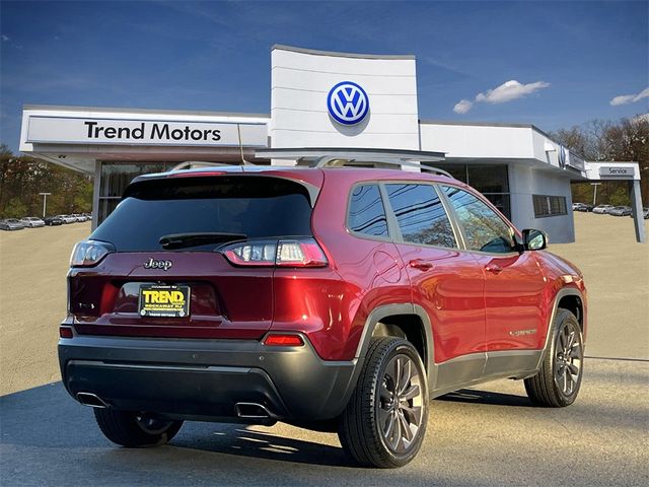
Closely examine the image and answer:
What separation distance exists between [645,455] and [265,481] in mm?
2493

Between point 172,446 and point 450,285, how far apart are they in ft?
7.48

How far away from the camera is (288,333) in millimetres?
3453

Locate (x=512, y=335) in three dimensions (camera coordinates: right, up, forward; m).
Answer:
(1.45, -0.71, 5.19)

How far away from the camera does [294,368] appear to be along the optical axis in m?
3.44

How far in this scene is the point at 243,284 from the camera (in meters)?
3.52

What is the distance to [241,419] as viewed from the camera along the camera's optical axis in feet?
11.9

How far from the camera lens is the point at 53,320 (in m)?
13.1

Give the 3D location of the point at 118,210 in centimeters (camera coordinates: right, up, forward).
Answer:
(-130, 21, 425)

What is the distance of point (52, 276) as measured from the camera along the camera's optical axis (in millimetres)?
22047

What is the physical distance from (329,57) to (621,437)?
22.4 m

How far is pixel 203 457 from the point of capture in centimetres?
446

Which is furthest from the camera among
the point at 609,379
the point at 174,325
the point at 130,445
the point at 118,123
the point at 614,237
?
the point at 614,237

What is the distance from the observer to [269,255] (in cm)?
355

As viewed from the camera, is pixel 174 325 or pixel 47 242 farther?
pixel 47 242

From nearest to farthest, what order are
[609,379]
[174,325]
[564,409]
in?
[174,325] → [564,409] → [609,379]

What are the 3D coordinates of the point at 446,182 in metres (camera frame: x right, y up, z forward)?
(0.93, 0.47, 5.12)

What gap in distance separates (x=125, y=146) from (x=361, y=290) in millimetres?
21302

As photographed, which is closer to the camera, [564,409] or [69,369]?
[69,369]

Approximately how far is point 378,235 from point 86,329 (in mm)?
1796

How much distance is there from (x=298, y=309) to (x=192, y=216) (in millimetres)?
900

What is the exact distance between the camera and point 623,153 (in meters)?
77.1

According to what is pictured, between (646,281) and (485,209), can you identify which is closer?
(485,209)
